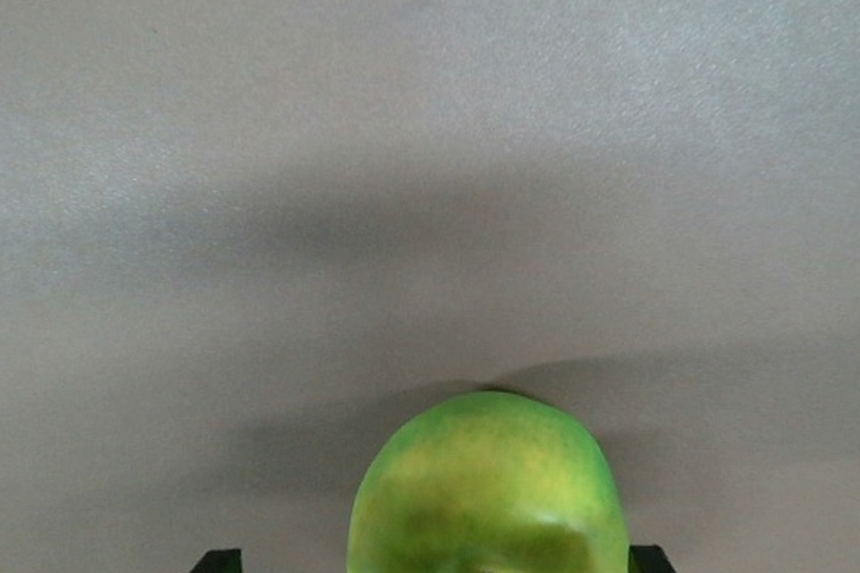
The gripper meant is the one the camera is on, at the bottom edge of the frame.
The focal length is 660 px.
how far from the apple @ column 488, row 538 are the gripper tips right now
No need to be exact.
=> 0.02 m
